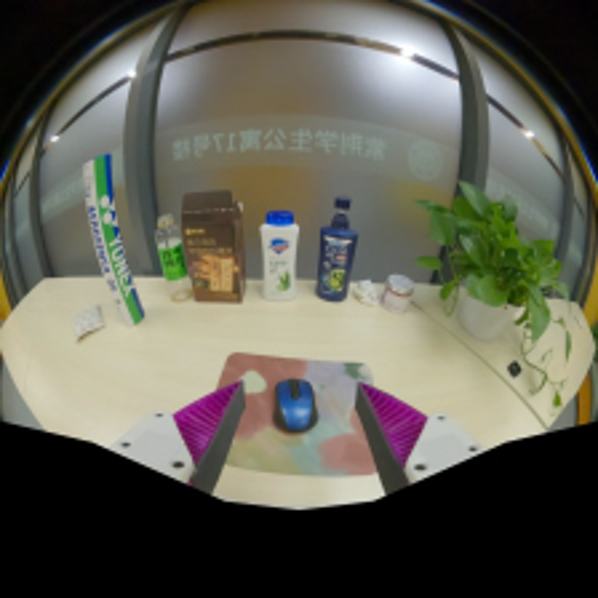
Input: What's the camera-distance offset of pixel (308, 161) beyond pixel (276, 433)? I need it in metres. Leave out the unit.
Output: 0.253
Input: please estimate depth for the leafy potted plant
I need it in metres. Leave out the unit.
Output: 0.375
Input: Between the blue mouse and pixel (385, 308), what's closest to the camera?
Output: blue mouse
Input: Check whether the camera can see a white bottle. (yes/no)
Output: Yes
